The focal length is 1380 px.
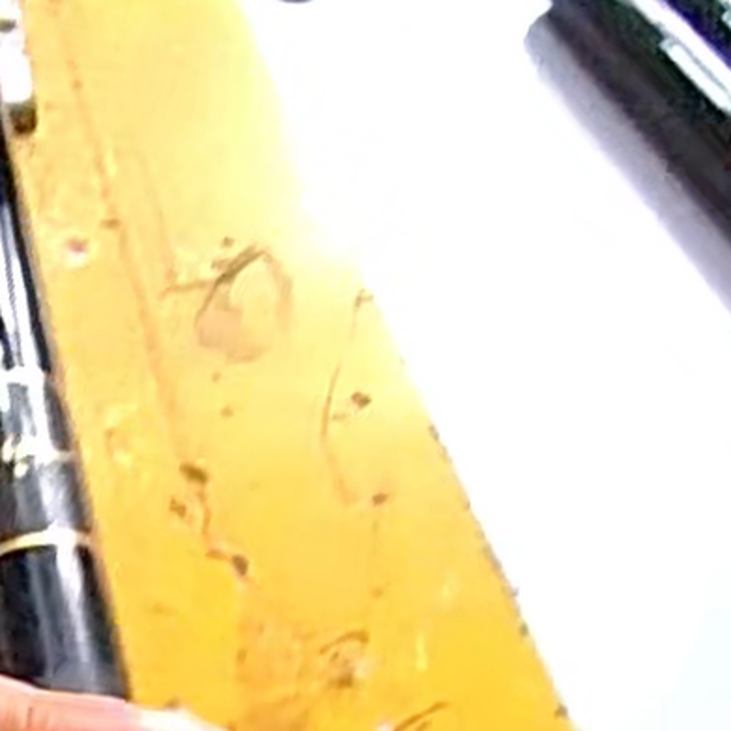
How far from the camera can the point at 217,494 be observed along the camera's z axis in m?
0.255

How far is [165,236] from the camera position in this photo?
296 mm

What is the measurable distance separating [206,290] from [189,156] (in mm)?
40

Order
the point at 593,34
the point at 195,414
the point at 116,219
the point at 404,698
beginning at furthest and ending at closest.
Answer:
1. the point at 593,34
2. the point at 116,219
3. the point at 195,414
4. the point at 404,698

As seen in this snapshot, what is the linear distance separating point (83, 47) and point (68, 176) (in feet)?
0.159

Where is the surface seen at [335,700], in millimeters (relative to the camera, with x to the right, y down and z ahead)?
(-5, 53, 233)

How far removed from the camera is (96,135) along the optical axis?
0.312 metres

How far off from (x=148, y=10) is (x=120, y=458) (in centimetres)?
14.2

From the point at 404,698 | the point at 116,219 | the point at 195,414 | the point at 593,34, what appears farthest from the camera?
the point at 593,34

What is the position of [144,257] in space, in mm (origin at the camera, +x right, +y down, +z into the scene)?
(-47, -23, 292)

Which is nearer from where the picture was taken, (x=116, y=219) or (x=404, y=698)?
(x=404, y=698)

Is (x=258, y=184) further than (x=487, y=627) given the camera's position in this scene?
Yes

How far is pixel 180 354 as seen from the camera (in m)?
0.277

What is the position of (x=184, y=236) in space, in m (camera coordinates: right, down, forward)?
(-0.039, -0.028, 0.296)

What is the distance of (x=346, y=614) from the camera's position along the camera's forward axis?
9.59 inches

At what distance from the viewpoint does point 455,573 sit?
9.97 inches

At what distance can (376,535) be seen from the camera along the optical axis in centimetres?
25.6

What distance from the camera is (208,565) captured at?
9.63 inches

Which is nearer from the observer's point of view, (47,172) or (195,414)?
(195,414)

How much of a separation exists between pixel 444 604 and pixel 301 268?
0.082 metres

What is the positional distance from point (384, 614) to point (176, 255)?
9.2cm

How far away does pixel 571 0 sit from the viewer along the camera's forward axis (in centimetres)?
36.0

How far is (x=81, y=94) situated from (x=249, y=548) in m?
0.131
